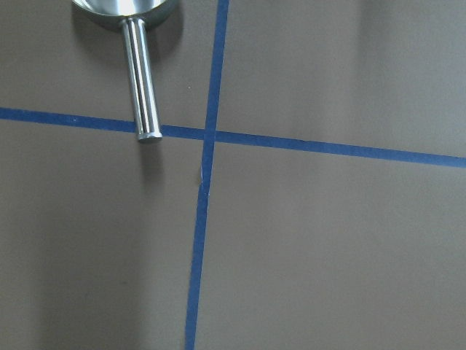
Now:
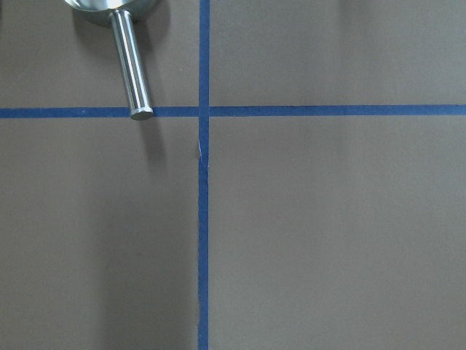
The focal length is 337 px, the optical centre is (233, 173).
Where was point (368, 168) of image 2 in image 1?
[369, 211]
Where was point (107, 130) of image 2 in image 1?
[100, 144]
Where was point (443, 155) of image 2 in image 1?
[438, 205]
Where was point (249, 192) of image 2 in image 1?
[249, 225]
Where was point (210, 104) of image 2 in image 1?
[217, 128]
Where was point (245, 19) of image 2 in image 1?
[262, 43]
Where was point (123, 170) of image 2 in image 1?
[114, 191]
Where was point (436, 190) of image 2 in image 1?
[429, 238]
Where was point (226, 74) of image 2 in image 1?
[237, 98]
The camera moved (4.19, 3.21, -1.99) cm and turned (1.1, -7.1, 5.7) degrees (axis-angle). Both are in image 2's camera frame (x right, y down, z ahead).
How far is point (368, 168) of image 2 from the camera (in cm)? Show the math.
In image 1: (369, 211)
Lens distortion: small
Without the rotation = (369, 211) rotated by (-1.1, 7.1, -5.7) degrees = (424, 203)
Parallax in x = 424 - 368 = 56 px
Pixels from centre = 424 - 233 = 191 px
Depth = (focal length · move right - pixels from centre · move ahead) / parallax = (337 · 4.19 - 191 · (-1.99)) / 56 = (1412.03 - (-380.09)) / 56 = 1792.12 / 56 = 32.0 cm
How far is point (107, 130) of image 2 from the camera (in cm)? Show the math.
In image 1: (100, 144)
Lens distortion: small
Without the rotation = (100, 144) rotated by (-1.1, 7.1, -5.7) degrees = (145, 162)
Parallax in x = 145 - 107 = 38 px
Pixels from centre = 145 - 233 = -88 px
Depth = (focal length · move right - pixels from centre · move ahead) / parallax = (337 · 4.19 - (-88) · (-1.99)) / 38 = (1412.03 - 175.12) / 38 = 1236.91 / 38 = 32.6 cm
